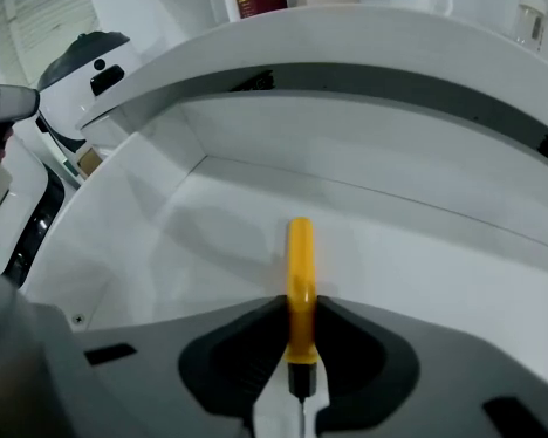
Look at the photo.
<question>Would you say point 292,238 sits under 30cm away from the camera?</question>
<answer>Yes</answer>
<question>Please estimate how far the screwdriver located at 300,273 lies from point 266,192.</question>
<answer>Approx. 9.1cm</answer>
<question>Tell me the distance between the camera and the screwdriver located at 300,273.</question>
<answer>Approx. 11.3cm</answer>
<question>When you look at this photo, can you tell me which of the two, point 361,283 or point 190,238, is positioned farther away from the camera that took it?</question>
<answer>Point 190,238</answer>
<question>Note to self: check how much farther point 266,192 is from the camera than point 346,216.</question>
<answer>Approx. 3.2cm</answer>
